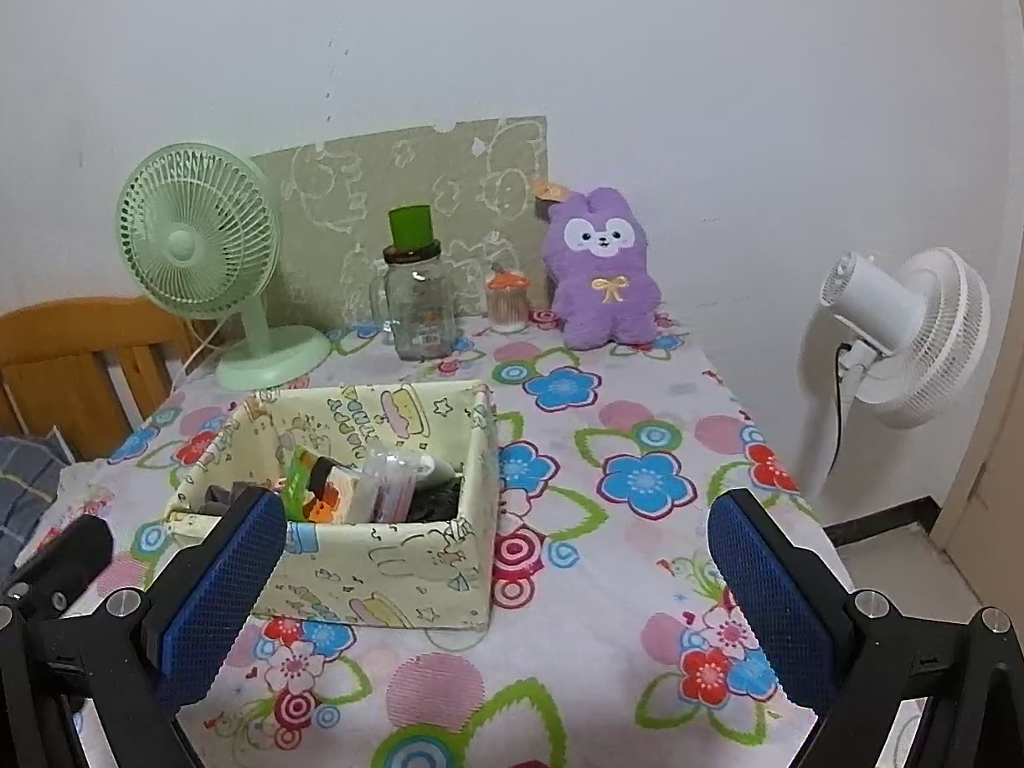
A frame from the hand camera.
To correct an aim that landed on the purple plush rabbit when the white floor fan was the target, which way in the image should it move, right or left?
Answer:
right
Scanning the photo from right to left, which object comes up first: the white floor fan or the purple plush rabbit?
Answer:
the white floor fan
